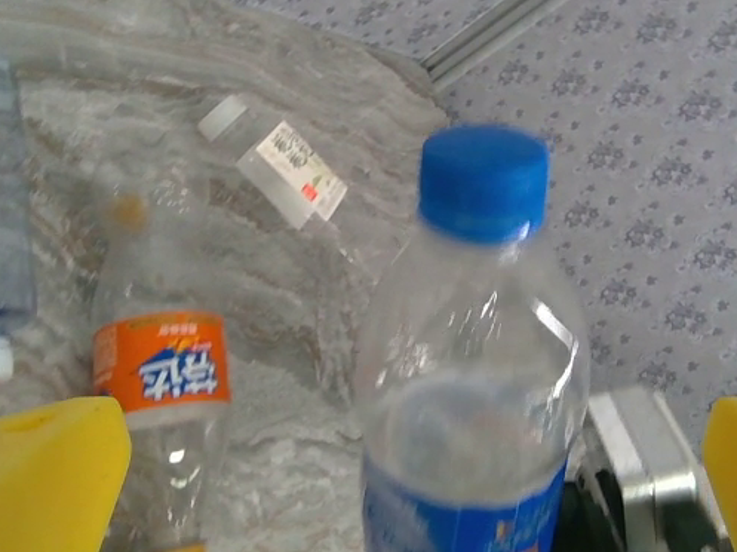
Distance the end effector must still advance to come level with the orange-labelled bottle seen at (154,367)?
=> about 16.4 cm
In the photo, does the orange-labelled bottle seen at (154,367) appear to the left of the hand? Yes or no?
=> yes
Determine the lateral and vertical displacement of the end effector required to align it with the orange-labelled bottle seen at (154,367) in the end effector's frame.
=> 13.2 cm to the left and 12.9 cm down
